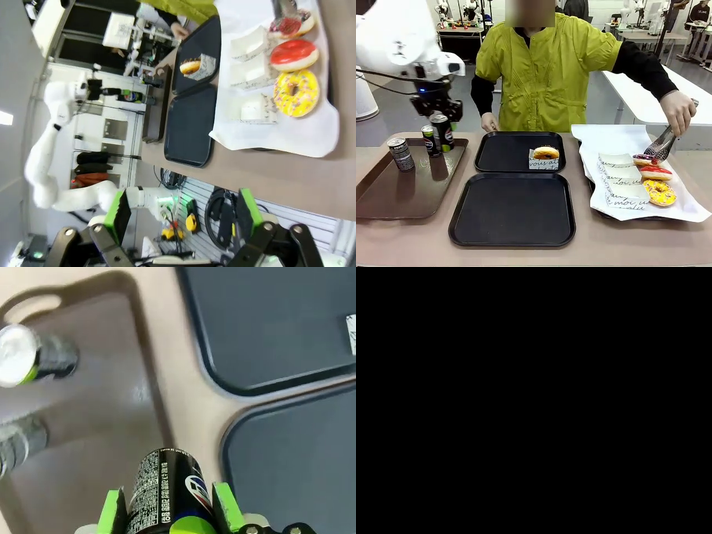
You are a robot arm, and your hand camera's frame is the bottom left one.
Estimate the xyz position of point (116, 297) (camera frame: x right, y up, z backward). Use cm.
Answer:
(-7.3, 12.6, -32.2)

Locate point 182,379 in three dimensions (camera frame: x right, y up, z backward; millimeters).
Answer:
(5, 25, -337)

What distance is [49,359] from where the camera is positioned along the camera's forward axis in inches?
9.80

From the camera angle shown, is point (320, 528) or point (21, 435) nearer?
point (21, 435)

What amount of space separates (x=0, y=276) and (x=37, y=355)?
8.38 inches

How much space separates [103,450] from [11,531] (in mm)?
210

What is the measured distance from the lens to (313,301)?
1.044ft

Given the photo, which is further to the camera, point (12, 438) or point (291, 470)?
point (291, 470)

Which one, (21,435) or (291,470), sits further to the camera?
(291,470)

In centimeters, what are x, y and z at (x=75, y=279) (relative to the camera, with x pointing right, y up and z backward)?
(-12.7, 15.5, -32.1)

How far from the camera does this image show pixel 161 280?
32.1 cm

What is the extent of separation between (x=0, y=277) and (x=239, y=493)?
448 mm

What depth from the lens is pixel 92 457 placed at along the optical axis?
0.351 m

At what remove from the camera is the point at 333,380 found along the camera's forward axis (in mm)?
332

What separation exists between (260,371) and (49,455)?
29.5 centimetres

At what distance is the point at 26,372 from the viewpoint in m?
0.220

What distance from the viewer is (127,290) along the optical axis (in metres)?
0.316

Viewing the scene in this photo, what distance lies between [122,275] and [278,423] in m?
0.260

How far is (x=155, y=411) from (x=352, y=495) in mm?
319

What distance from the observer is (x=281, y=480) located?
13.87 inches

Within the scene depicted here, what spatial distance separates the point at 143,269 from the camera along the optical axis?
32.0 cm
